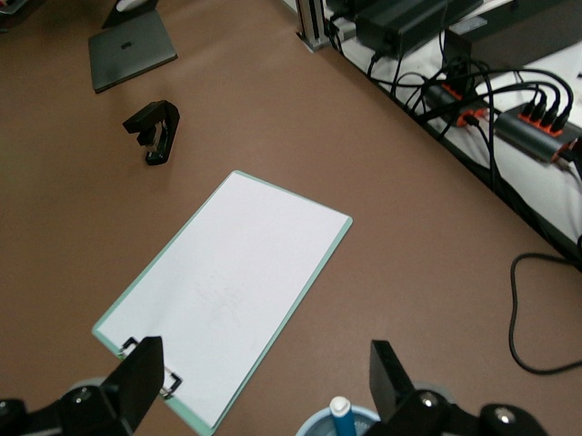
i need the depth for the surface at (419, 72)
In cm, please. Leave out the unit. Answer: 63.2
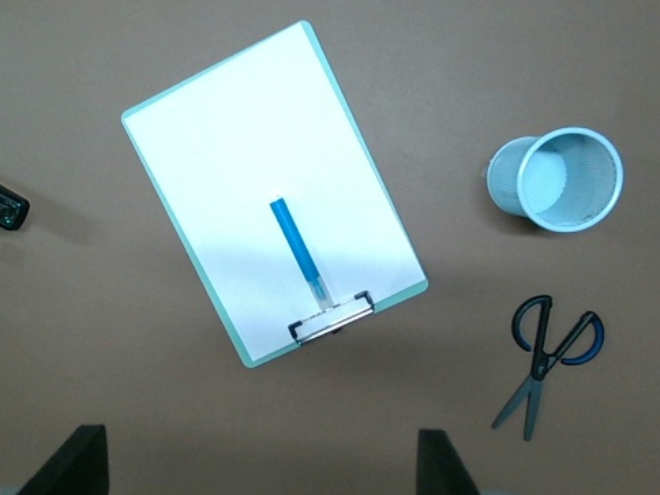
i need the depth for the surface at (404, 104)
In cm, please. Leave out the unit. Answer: 55.0
